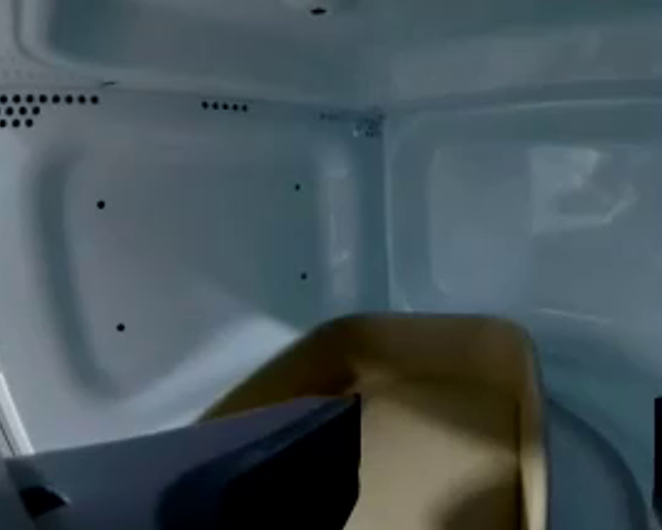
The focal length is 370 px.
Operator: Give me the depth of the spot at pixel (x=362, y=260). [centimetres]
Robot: 30.2 cm.
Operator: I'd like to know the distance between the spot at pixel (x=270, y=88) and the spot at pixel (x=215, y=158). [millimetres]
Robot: 52 mm.
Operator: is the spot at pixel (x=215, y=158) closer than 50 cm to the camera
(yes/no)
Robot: Yes.
